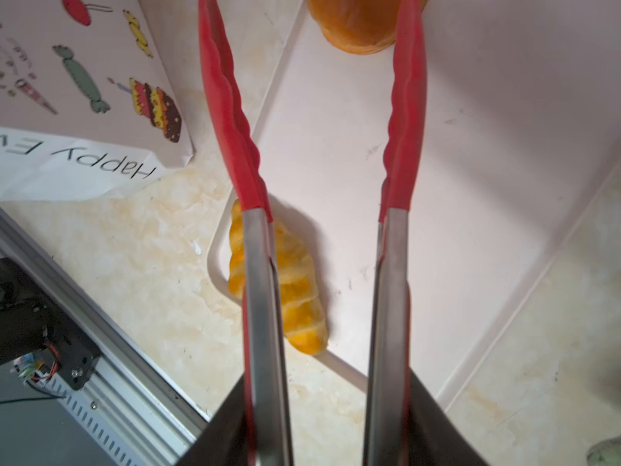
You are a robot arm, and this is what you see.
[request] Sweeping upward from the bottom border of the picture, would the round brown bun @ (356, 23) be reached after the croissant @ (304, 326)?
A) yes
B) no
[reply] A
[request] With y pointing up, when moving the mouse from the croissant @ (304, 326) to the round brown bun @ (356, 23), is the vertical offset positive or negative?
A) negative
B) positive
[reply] B
